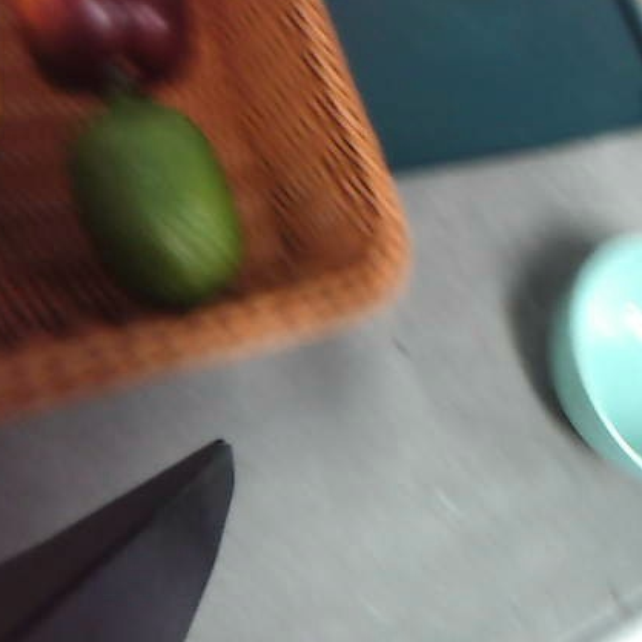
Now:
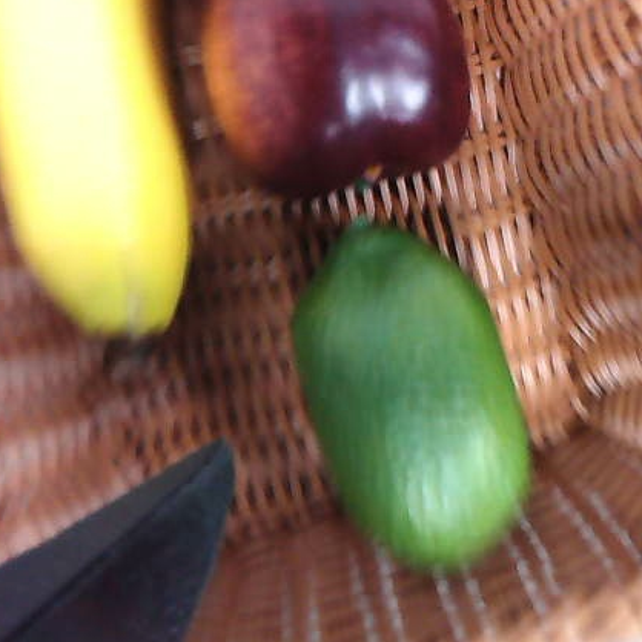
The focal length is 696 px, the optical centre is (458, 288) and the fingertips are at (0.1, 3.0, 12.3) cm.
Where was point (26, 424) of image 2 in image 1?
out of view
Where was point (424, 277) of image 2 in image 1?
[166, 117]
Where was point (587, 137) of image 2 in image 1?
[277, 75]
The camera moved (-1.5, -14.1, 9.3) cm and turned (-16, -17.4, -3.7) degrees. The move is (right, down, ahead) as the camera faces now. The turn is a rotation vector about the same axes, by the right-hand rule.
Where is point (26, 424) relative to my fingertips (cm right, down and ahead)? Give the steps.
In image 1: out of view, so can't triangulate
Depth ≈ 17.1 cm
Right of the camera = (x - centre x) × depth / focal length = (26 - 458) × 17.1 / 696 = -10.6 cm
Down from the camera = (y - centre y) × depth / focal length = (424 - 288) × 17.1 / 696 = 3.3 cm
From the fingertips = (right, down, depth) - fingertips = (-10.6, 3.3, 17.1) - (0.1, 3.0, 12.3) = (-10.7, 0.3, 4.8) cm
Between the fingers? no
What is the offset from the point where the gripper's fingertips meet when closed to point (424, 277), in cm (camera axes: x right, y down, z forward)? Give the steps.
In image 1: (166, 117)
Lens distortion: small
With the camera's turn undone = (166, 117) rotated by (16, 17.4, 3.7) degrees = (393, -101)
Disparity in y = -101 - 277 = -378 px
Pixels from centre = -101 - 288 = -389 px
Depth = (focal length × move down - pixels from centre × move ahead) / disparity = (696 × (-14.1) - (-389) × 9.3) / (-378) = (-9813.6 - (-3617.7)) / (-378) = -6195.9 / (-378) = 16.4 cm
Right of the camera = (x - centre x) × depth / focal length = (424 - 458) × 16.4 / 696 = -0.8 cm
Down from the camera = (y - centre y) × depth / focal length = (277 - 288) × 16.4 / 696 = -0.3 cm
From the fingertips = (right, down, depth) - fingertips = (-0.8, -0.3, 16.4) - (0.1, 3.0, 12.3) = (-0.9, -3.3, 4.1) cm
Between the fingers? no
